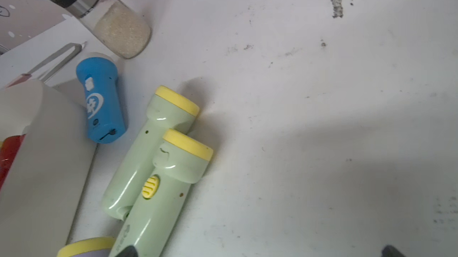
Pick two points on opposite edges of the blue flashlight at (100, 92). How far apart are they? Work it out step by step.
Actual size ≈ 11.1 cm
Endpoints: (94, 57), (110, 142)
Apparent size = √((110 - 94)² + (142 - 57)²) = 86 px
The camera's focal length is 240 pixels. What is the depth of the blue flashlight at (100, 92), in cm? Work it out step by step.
Distance from the camera = focal length × actual size / apparent size = 240 × 11.1 / 86 = 31.0 cm
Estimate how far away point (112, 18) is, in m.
0.311
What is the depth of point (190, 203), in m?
0.221
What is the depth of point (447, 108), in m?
0.169
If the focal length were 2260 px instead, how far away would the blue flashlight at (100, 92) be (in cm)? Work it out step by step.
Distance from the camera = focal length × actual size / apparent size = 2260 × 11.1 / 86 = 291.7 cm
